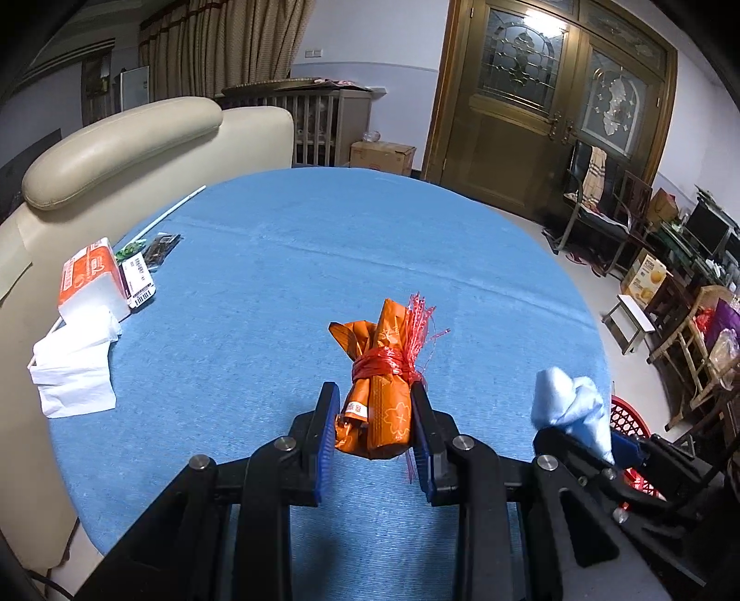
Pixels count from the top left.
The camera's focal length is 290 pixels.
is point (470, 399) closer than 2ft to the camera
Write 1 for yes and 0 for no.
1
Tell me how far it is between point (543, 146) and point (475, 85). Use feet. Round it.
3
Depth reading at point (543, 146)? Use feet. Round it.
6
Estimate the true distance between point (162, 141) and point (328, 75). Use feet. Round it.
8
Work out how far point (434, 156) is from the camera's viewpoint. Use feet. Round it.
7
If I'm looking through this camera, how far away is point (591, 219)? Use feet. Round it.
5
